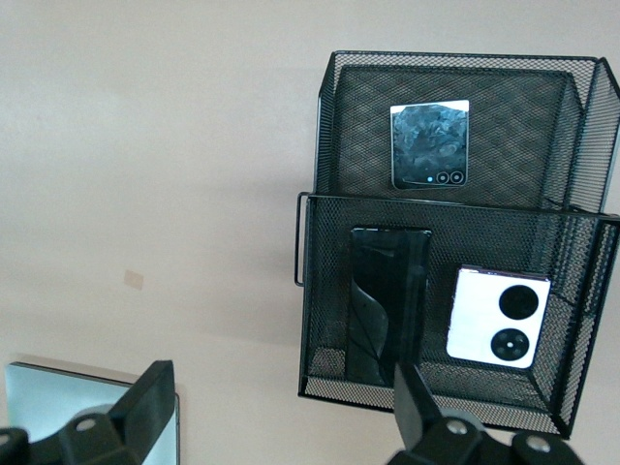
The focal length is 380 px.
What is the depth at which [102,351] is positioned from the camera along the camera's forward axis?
1.923ft

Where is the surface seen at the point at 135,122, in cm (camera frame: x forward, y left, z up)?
(49.5, 23.6, 14.8)

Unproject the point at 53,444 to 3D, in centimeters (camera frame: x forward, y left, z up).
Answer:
(10.1, 7.0, -5.7)

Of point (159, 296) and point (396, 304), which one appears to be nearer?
point (396, 304)

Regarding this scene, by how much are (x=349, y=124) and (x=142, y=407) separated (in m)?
0.391

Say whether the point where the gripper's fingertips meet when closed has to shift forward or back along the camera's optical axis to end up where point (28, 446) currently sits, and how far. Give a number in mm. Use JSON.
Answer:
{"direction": "back", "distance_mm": 61}

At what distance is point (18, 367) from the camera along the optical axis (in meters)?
0.616

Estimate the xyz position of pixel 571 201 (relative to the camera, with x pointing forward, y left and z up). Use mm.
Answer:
(361, -251, 31)

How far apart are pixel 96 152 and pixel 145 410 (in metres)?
0.491

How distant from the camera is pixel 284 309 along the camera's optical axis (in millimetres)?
517

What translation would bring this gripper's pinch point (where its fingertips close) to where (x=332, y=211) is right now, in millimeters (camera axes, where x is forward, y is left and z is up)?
(182, -29, 80)

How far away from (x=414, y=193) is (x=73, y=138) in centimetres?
46.4

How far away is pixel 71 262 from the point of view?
1.837 feet

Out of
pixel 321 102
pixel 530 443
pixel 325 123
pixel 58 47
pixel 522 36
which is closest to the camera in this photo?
pixel 530 443

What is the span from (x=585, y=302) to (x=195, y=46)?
1.645 ft

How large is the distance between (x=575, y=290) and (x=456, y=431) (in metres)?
0.306

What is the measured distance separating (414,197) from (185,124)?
0.304 m

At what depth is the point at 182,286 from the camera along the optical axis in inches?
21.12

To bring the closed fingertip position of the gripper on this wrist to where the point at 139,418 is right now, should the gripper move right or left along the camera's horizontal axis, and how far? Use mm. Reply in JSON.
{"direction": "left", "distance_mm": 45}

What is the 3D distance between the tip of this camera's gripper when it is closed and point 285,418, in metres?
0.447

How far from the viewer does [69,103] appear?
50.6cm

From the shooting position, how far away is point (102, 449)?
94 mm

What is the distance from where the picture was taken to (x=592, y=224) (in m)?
0.313

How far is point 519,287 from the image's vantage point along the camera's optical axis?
31.4 cm

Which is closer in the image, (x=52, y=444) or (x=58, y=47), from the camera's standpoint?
(x=52, y=444)

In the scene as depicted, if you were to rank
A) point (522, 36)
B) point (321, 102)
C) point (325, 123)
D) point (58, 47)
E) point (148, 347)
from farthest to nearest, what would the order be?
point (148, 347)
point (58, 47)
point (522, 36)
point (325, 123)
point (321, 102)

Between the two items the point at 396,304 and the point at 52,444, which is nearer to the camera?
the point at 52,444
